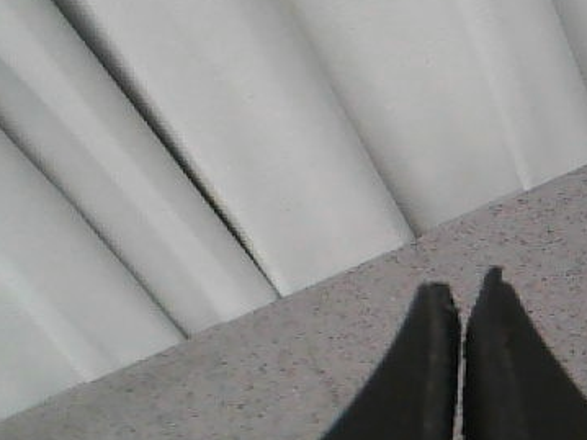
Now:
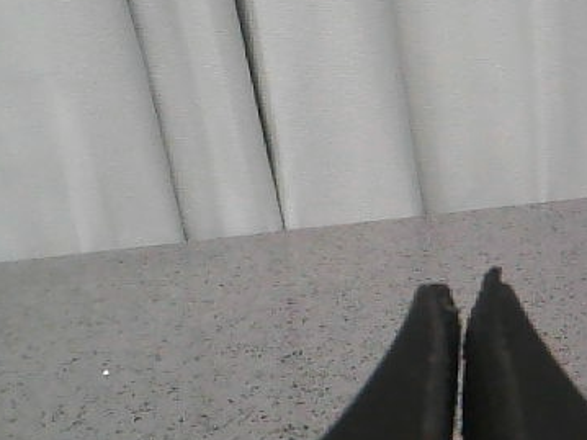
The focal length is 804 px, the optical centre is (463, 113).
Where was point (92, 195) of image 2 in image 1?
[71, 331]
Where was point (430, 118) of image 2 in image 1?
[387, 138]
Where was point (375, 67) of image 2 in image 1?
[314, 124]
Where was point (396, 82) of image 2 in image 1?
[341, 126]
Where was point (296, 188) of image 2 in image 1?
[275, 257]
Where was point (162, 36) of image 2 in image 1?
[73, 167]
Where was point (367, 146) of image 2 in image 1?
[332, 197]
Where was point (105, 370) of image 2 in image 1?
out of view
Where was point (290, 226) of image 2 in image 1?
[284, 293]
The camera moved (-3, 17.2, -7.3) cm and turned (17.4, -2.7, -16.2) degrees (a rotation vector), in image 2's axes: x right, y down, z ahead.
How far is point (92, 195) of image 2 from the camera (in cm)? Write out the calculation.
Match in image 1: (71, 331)
Lens distortion: small
Corrected for the turn = (71, 331) rotated by (-17.4, 2.7, 16.2) degrees = (-10, 480)
Parallax in y = 480 - 195 = 285 px
Pixels from centre = 480 - 113 = 367 px
Depth = (focal length * move down - pixels from centre * move ahead) / parallax = (804 * 17.2 - 367 * (-7.3)) / 285 = (13828.8 - (-2679.1)) / 285 = 16507.9 / 285 = 57.9 cm
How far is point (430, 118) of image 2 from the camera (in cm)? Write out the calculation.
Match in image 1: (387, 138)
Lens distortion: small
Corrected for the turn = (387, 138) rotated by (-17.4, 2.7, 16.2) degrees = (382, 370)
Parallax in y = 370 - 118 = 252 px
Pixels from centre = 370 - 113 = 257 px
Depth = (focal length * move down - pixels from centre * move ahead) / parallax = (804 * 17.2 - 257 * (-7.3)) / 252 = (13828.8 - (-1876.1)) / 252 = 15704.9 / 252 = 62.3 cm
